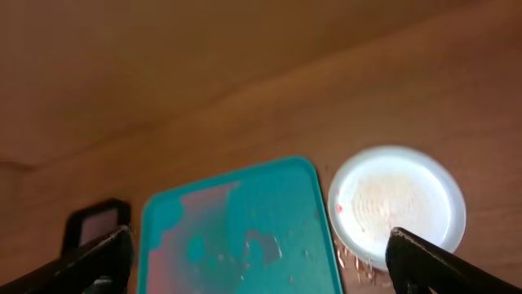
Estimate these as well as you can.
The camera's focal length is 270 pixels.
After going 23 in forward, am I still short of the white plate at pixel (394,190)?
no
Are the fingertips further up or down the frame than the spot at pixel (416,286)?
up
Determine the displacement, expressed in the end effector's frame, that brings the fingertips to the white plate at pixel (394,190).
right 8.5 in, down 6.6 in, forward 11.2 in
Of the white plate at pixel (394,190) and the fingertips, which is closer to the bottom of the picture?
the fingertips
